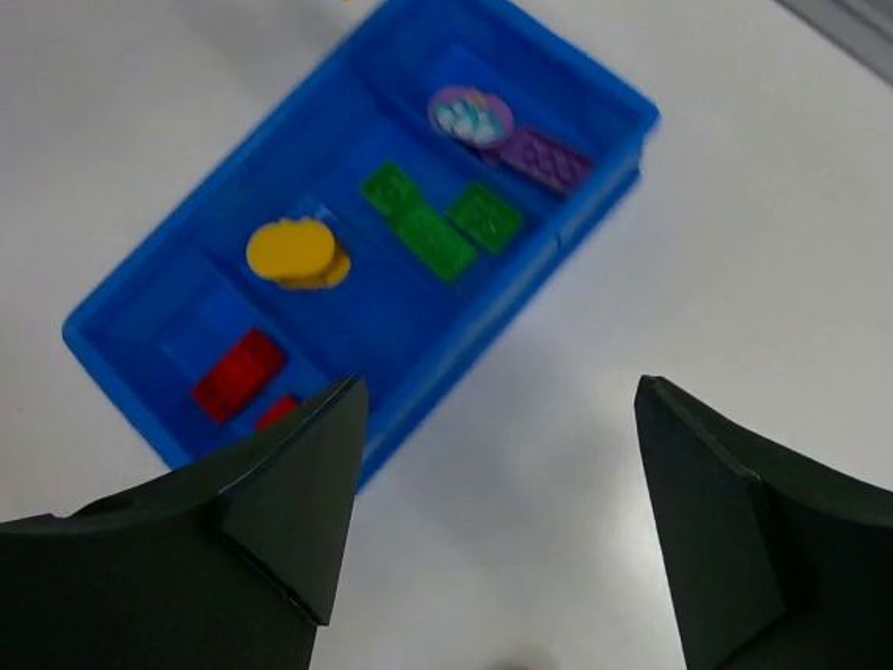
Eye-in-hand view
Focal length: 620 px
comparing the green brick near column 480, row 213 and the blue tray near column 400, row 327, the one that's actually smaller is the green brick.
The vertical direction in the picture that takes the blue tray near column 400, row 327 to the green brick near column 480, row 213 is up.
